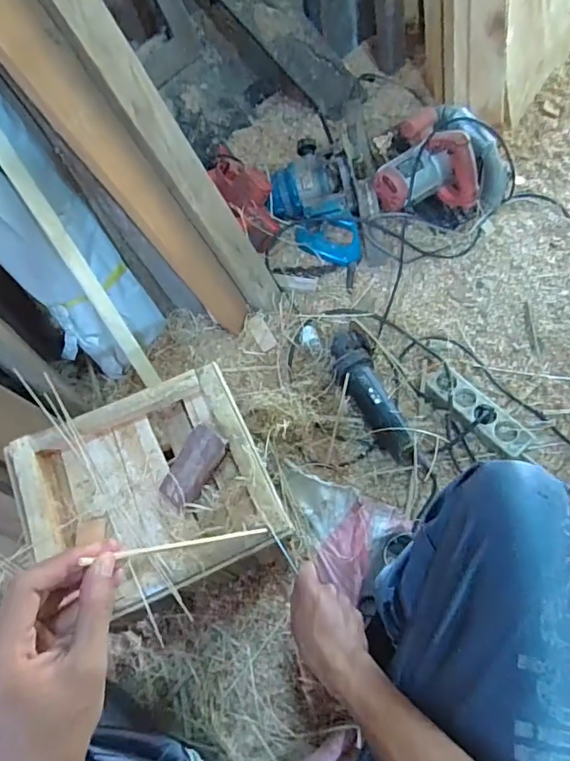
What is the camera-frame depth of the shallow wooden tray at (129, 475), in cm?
64.0
